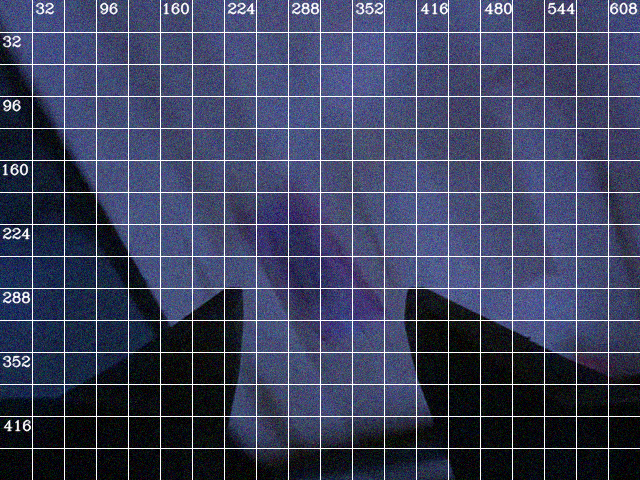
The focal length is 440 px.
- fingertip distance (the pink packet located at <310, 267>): 7.8 inches
